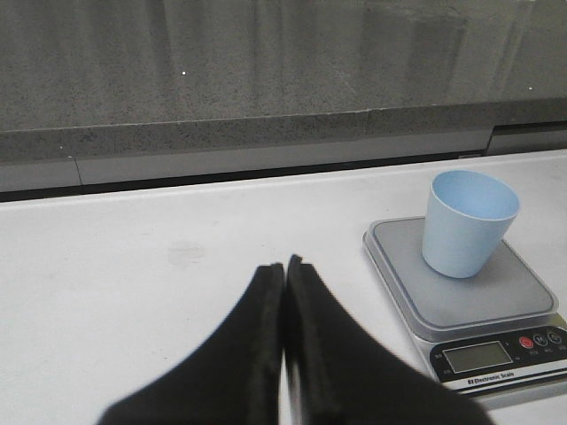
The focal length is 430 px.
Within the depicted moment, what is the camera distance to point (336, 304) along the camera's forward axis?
9.5 cm

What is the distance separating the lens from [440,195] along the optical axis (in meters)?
0.413

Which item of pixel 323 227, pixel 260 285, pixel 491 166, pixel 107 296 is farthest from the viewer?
pixel 491 166

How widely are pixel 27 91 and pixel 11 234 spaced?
19.7 cm

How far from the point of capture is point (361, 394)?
61 mm

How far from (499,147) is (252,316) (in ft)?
2.267

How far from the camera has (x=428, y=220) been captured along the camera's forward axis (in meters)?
0.412

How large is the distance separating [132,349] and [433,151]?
50.3 centimetres

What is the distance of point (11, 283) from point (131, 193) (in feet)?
0.575

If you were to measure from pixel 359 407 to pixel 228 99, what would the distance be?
1.815 feet

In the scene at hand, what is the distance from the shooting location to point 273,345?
0.080 meters

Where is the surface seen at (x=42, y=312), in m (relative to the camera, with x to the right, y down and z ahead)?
(-0.227, 0.113, 0.412)

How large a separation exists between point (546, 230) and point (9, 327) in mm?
589

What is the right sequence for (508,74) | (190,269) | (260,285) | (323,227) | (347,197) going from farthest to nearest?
(508,74) → (347,197) → (323,227) → (190,269) → (260,285)

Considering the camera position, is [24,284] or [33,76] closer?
[24,284]

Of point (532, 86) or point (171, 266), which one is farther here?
point (532, 86)

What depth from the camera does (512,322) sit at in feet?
1.273

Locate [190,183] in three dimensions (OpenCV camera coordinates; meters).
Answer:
(-0.130, -0.013, 0.600)

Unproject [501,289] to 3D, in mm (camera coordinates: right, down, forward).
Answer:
(204, 91, 412)

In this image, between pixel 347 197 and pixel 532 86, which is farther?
pixel 532 86

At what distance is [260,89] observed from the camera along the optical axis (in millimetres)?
614

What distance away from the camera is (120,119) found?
523mm

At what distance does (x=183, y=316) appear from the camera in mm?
414
